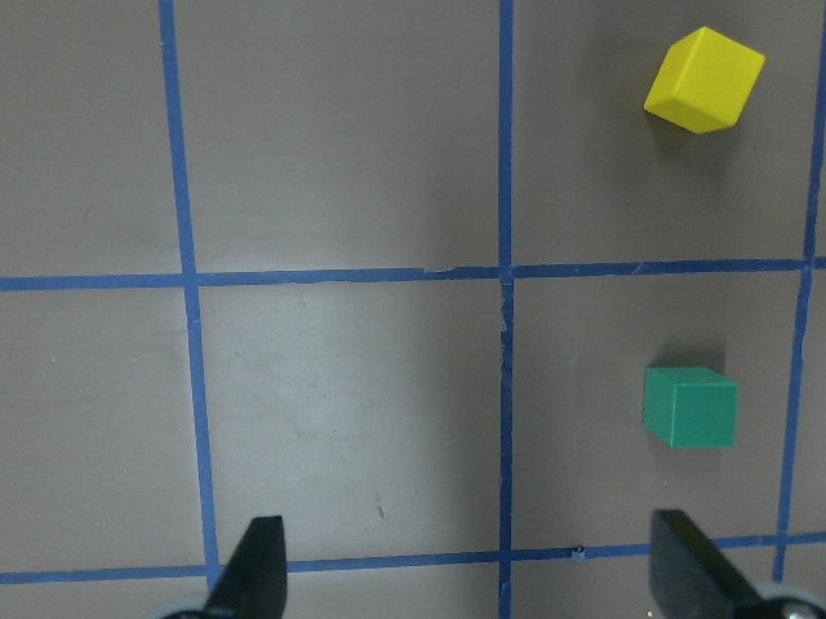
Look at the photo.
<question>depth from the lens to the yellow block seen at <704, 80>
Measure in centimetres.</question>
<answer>40.0 cm</answer>
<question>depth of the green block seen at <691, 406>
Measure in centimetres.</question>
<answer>43.8 cm</answer>
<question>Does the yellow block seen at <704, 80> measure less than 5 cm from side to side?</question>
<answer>No</answer>
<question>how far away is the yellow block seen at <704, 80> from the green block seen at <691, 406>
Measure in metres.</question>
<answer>0.229 m</answer>
